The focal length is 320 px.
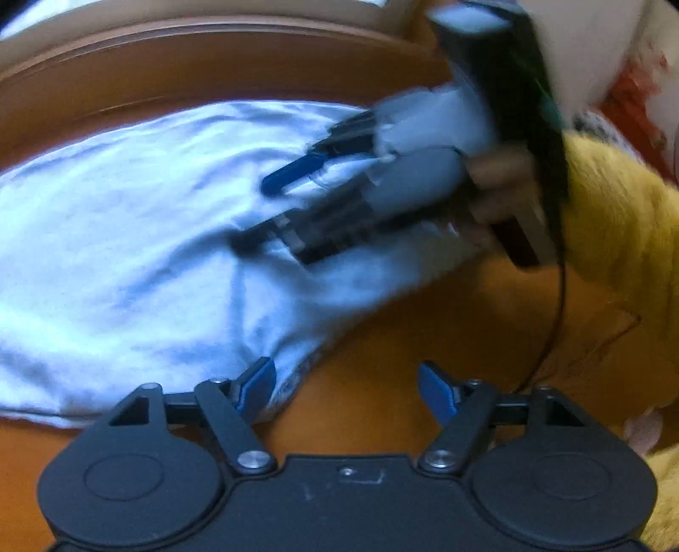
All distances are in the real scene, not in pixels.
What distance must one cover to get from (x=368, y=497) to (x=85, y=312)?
0.565ft

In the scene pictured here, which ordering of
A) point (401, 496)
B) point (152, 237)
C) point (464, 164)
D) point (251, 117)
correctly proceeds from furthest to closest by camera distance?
1. point (251, 117)
2. point (152, 237)
3. point (464, 164)
4. point (401, 496)

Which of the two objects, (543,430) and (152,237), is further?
(152,237)

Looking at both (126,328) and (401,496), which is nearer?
(401,496)

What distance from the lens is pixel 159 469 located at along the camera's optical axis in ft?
0.162

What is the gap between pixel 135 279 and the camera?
15.3 cm

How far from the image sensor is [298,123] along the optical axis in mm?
275

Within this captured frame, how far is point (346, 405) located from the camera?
0.165 meters

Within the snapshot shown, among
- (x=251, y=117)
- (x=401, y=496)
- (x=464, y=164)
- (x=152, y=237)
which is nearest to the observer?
(x=401, y=496)

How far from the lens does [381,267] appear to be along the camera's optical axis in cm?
20.6

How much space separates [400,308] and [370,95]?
0.380 m

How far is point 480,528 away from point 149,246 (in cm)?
20.4

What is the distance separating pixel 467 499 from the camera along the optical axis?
4.6cm

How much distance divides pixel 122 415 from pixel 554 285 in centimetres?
36.1

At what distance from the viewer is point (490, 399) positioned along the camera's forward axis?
8.4 cm

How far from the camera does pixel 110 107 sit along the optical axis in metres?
0.265

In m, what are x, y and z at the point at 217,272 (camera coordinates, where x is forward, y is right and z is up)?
(0.175, -0.076, 0.009)

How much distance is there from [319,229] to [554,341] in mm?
240

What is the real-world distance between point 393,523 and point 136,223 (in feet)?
0.702

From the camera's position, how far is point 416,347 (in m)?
0.198

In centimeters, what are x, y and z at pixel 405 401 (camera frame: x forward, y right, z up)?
(17.6, 3.4, -6.6)

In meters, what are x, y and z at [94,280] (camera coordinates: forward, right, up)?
(0.143, -0.148, 0.005)
